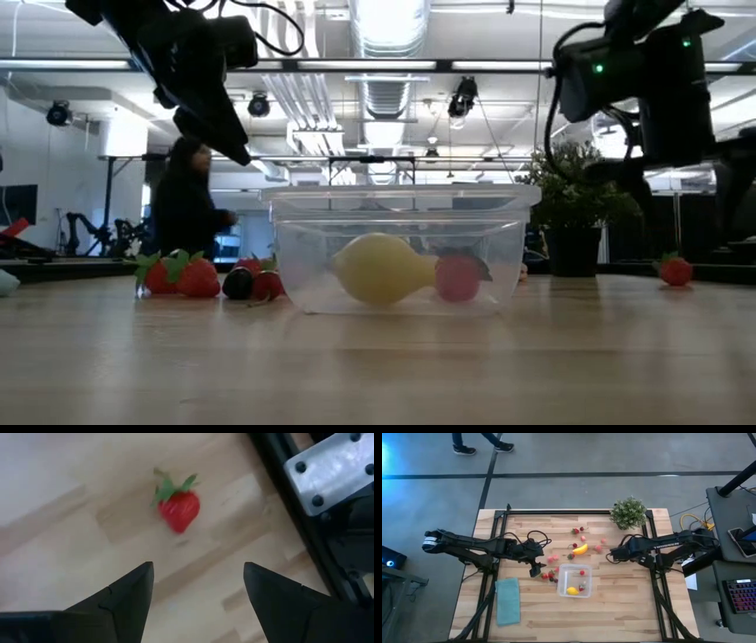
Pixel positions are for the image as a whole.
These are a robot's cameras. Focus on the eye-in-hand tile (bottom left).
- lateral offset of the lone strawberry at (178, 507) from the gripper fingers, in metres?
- 0.016 m left.
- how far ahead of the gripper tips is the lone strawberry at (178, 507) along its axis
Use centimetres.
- 4.3 cm more.
